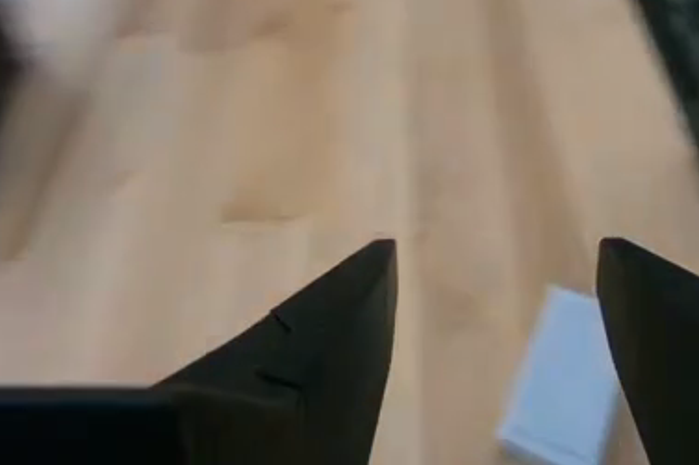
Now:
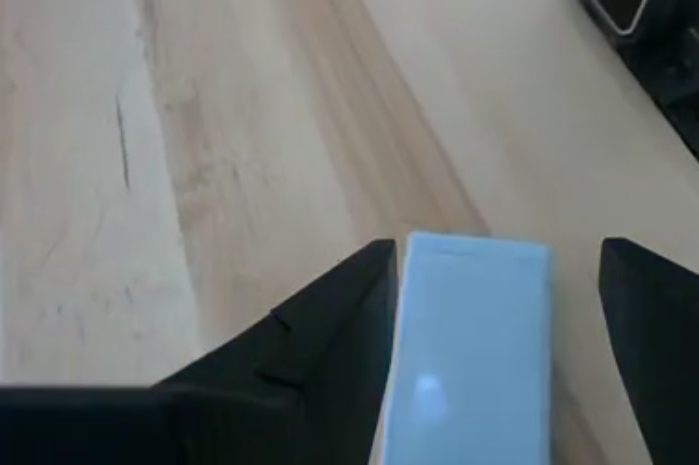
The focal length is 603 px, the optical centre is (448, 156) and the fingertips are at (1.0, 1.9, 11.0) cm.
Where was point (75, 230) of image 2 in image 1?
[349, 230]
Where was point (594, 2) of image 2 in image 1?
out of view
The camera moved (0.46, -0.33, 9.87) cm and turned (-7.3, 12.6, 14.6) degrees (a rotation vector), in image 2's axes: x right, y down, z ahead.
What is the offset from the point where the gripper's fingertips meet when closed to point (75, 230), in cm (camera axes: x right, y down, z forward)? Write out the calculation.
In image 1: (349, 230)
Lens distortion: small
Corrected for the turn = (349, 230) rotated by (7.3, -12.6, -14.6) degrees = (222, 196)
Disparity in x = 222 - 75 = 147 px
Pixels from centre = 222 - 448 = -226 px
Depth = (focal length * move right - pixels from centre * move ahead) / disparity = (603 * 0.46 - (-226) * 9.87) / 147 = (277.38 - (-2230.62)) / 147 = 2508 / 147 = 17.1 cm
Right of the camera = (x - centre x) * depth / focal length = (75 - 448) * 17.1 / 603 = -10.6 cm
Down from the camera = (y - centre y) * depth / focal length = (230 - 156) * 17.1 / 603 = 2.1 cm
Offset = (right, down, depth) - fingertips = (-10.6, 2.1, 17.1) - (1.0, 1.9, 11.0) = (-11.6, 0.2, 6.1) cm
Between the fingers? no
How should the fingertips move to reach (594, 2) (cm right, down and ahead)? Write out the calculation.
In image 1: out of view, so can't triangulate
Depth by eye: about 19.2 cm
Right of the camera = (x - centre x) * depth / focal length = (594 - 448) * 19.2 / 603 = 4.6 cm
Down from the camera = (y - centre y) * depth / focal length = (2 - 156) * 19.2 / 603 = -4.9 cm
Offset = (right, down, depth) - fingertips = (4.6, -4.9, 19.2) - (1.0, 1.9, 11.0) = (3.6, -6.8, 8.2) cm
Between the fingers? no
